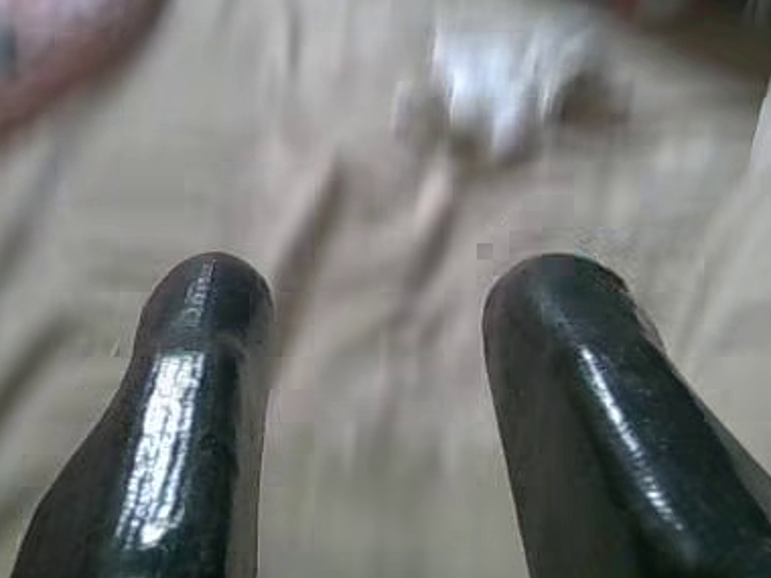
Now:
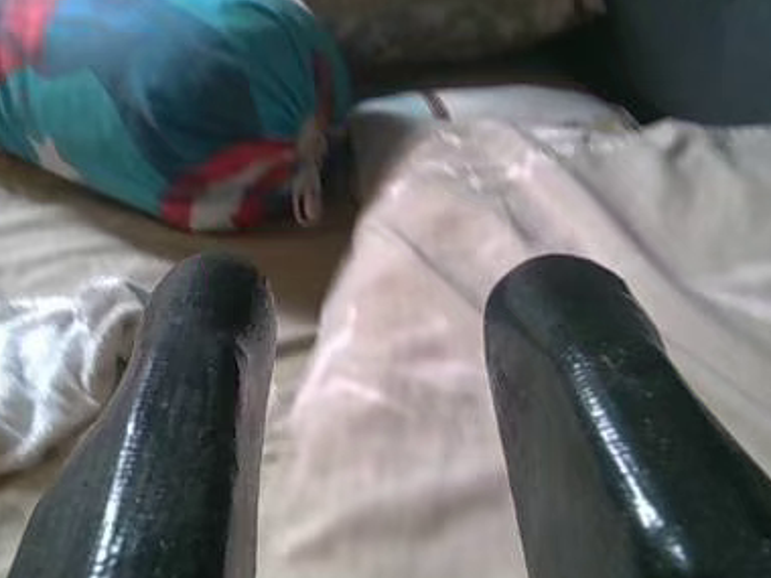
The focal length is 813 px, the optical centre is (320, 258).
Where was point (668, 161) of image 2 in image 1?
out of view
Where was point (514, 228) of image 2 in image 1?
out of view
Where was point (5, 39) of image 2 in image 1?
out of view
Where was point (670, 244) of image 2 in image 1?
out of view
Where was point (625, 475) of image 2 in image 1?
on the gripper
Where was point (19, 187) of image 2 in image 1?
out of view
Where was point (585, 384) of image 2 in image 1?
on the gripper
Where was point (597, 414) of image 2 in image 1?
on the gripper
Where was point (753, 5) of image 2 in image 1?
out of view
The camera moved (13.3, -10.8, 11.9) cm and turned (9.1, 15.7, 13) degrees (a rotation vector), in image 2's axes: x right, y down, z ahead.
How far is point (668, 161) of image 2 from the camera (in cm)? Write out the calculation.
Same point in image 1: out of view, so can't triangulate
Estimated depth ≈ 51.7 cm
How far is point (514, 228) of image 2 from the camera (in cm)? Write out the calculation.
Same point in image 1: out of view, so can't triangulate
Estimated depth ≈ 47.7 cm
